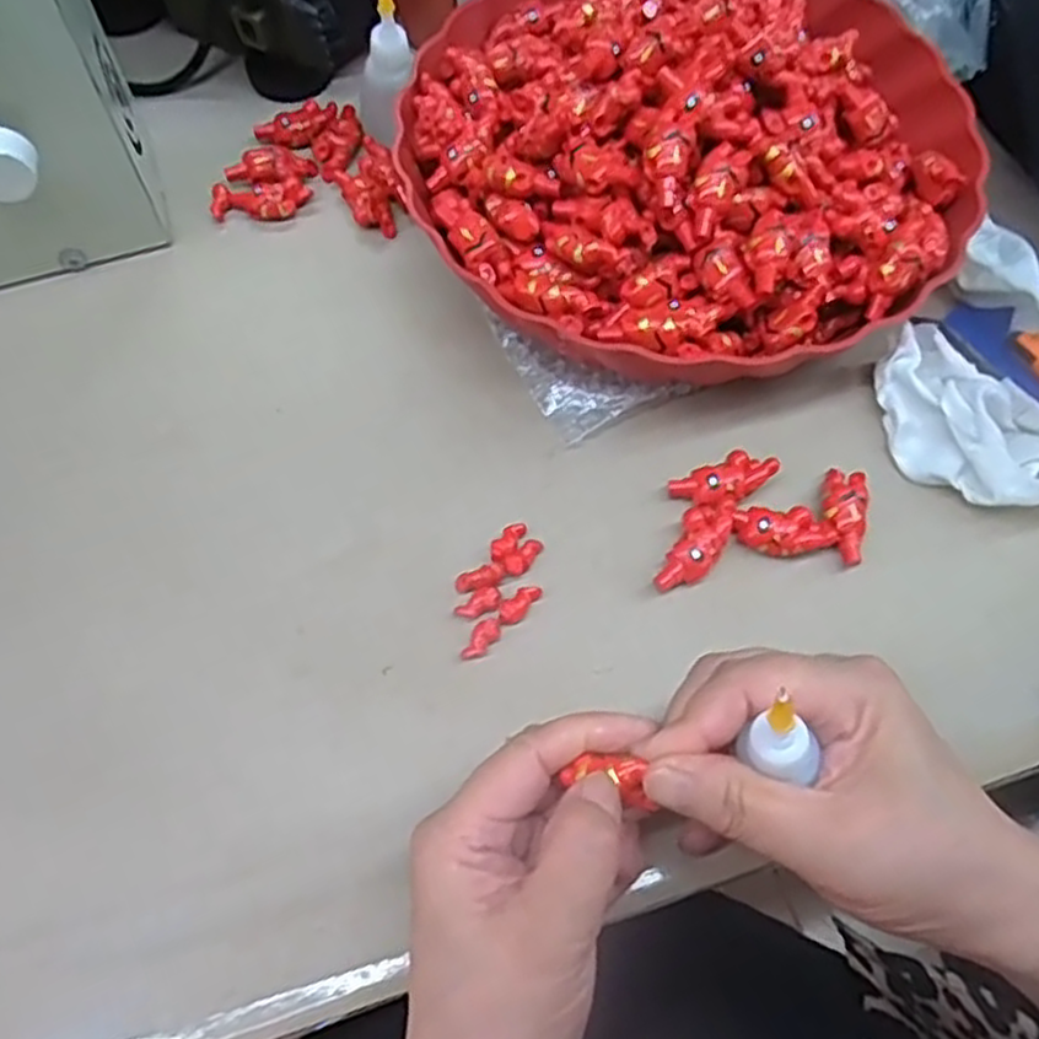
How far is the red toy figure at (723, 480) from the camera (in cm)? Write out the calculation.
Edges: (684, 500), (773, 457)
Physical span ≈ 4.0 cm
Apparent span = √((773 - 684)² + (500 - 457)²) = 99 px
Focal length ≈ 880 px
Depth = focal length × physical span / apparent span = 880 × 4.0 / 99 = 35.6 cm
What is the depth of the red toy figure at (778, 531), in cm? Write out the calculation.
Edges: (733, 533), (836, 532)
Physical span ≈ 4.0 cm
Apparent span = √((836 - 733)² + (533 - 532)²) = 103 px
Depth = focal length × physical span / apparent span = 880 × 4.0 / 103 = 34.2 cm
